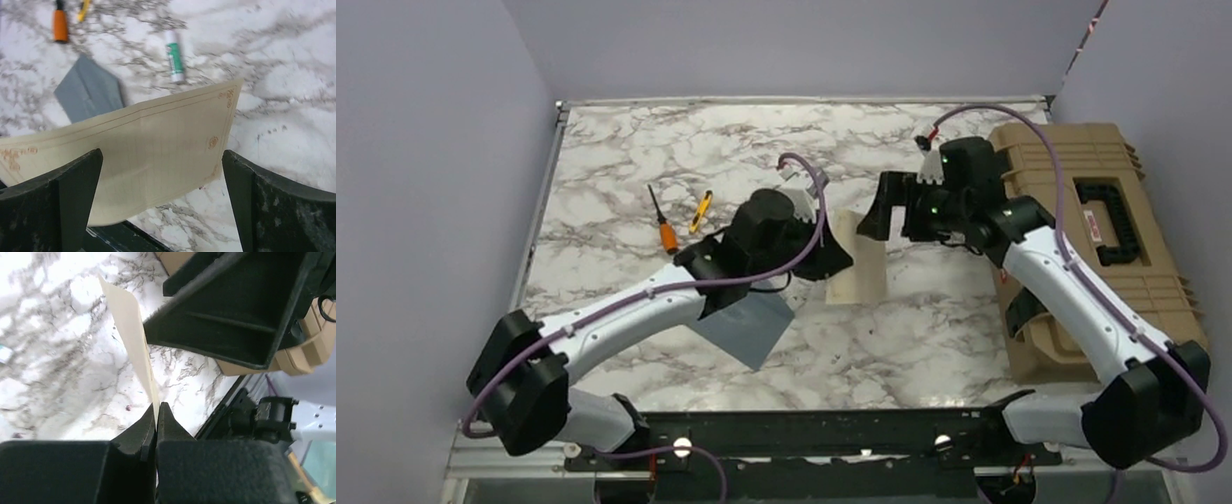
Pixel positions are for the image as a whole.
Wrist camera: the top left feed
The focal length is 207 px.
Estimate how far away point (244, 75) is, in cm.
29.5
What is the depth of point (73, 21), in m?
0.432
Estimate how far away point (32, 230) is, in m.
0.075
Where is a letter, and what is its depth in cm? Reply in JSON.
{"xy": [142, 152], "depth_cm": 17.5}
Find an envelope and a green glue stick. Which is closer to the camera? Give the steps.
Envelope: at (89, 89), depth: about 42.9 cm
Green glue stick: at (173, 55), depth: about 32.1 cm
Comparison: 32.1 < 42.9
Closer: green glue stick
